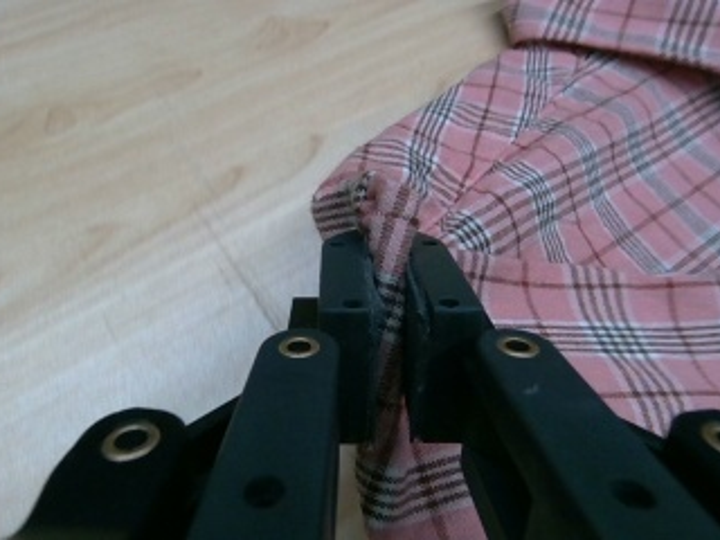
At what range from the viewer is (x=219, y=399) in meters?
0.130

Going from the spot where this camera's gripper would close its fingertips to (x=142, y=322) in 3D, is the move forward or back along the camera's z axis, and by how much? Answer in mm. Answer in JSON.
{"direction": "forward", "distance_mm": 26}

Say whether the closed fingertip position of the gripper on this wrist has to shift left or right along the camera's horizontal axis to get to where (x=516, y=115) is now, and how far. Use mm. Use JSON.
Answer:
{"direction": "right", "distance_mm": 54}

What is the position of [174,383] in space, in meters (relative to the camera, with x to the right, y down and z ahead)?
(-0.051, 0.031, 0.131)

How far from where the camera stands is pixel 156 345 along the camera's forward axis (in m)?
0.136

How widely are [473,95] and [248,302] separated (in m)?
0.117

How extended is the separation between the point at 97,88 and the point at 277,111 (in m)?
0.073

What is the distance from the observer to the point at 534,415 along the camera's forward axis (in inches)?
2.42

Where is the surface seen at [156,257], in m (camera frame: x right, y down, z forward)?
(-0.064, -0.004, 0.151)

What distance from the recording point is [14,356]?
0.130 metres

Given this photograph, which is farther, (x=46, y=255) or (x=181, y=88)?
(x=181, y=88)

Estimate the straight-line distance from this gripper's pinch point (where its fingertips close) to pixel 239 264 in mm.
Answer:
59

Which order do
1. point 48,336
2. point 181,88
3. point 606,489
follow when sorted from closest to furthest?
point 606,489 < point 48,336 < point 181,88

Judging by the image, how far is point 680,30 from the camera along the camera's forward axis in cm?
20.0

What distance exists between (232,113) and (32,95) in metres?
0.079

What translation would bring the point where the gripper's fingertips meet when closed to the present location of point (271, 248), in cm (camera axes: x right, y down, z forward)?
(-3.4, -1.4, 4.4)

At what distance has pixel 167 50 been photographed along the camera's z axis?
207mm

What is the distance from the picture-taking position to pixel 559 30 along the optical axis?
20.7cm

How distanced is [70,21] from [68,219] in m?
0.115

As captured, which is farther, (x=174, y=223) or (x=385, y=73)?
(x=385, y=73)

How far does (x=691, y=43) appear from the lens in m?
0.199

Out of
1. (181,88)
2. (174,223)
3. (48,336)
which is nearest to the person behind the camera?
(48,336)

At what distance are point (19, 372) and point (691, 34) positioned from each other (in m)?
0.266

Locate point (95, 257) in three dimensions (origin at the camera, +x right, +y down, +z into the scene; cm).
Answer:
(-8.3, -0.4, 14.9)

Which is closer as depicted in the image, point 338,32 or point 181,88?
point 181,88

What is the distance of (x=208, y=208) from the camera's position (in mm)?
164
